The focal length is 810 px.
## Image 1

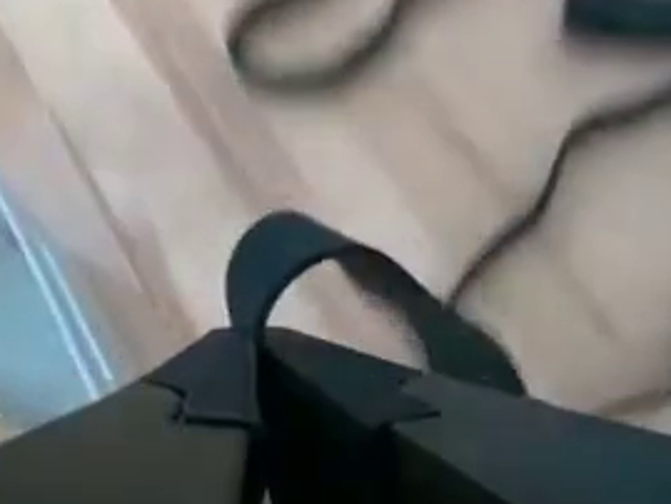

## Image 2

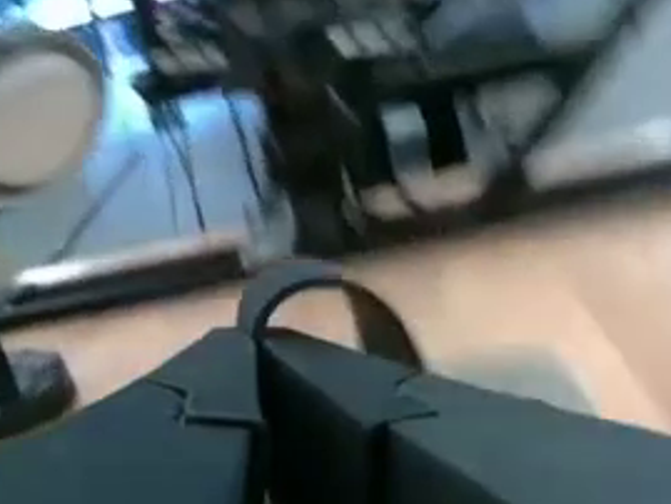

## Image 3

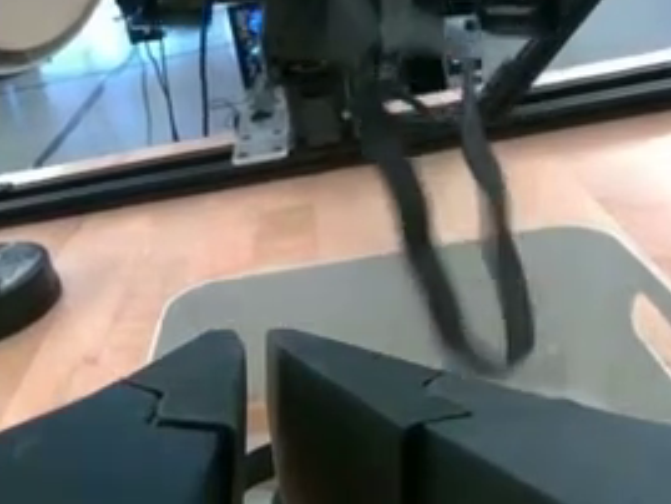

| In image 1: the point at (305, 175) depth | 28.8 cm |
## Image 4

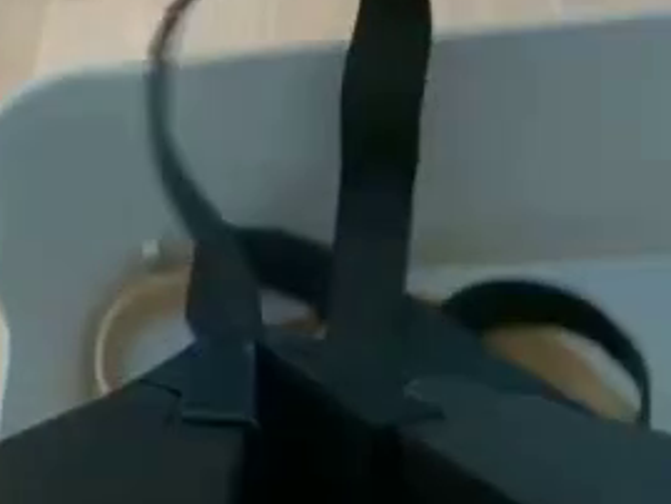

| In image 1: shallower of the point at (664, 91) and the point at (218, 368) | The point at (218, 368) |
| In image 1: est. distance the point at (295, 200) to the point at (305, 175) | 1.0 cm |
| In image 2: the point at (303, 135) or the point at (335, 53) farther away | The point at (303, 135) |
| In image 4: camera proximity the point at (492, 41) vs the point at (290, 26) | The point at (492, 41) |
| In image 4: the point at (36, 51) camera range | 26.8 cm |
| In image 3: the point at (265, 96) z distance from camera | 85.7 cm |
